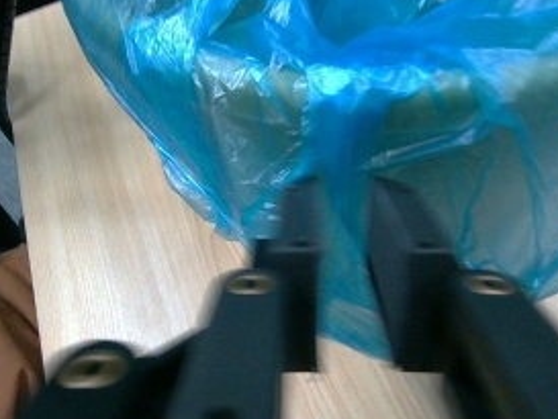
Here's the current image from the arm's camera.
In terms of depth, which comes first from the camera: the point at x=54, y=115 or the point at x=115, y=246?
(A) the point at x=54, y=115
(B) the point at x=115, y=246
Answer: B
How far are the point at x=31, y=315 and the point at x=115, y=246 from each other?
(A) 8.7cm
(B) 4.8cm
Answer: A
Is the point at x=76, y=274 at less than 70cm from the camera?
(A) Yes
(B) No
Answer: A
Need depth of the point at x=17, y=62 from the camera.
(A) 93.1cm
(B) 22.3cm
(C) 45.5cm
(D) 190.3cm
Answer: C
